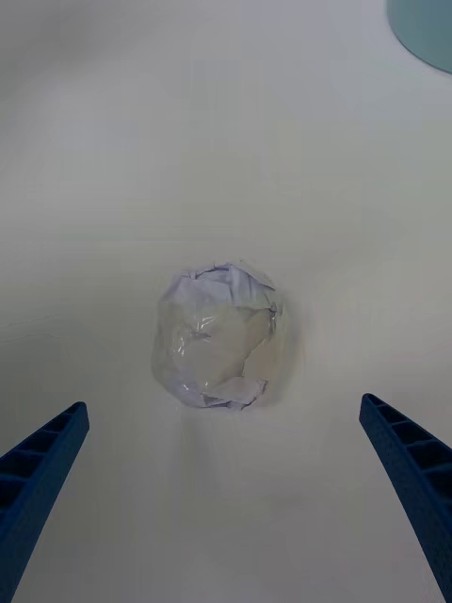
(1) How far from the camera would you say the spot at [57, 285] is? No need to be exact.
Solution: 0.26m
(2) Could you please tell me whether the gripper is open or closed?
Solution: The gripper is open, with its two fingers apart.
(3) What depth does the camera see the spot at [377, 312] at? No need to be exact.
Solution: 0.23m
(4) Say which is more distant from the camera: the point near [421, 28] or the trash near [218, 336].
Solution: the point near [421, 28]
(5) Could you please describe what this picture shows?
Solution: A crumpled, whitish ball of paper-like or plastic-like material sits on a plain pale surface between two dark blue gripper fingers, with part of a teal object at the top right corner.
